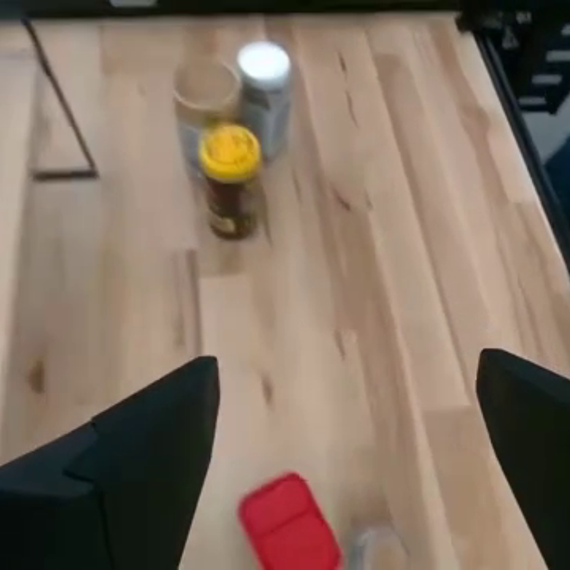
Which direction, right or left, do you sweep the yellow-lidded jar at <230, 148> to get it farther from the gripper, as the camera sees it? left
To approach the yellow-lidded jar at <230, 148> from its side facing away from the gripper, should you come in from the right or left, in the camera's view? left
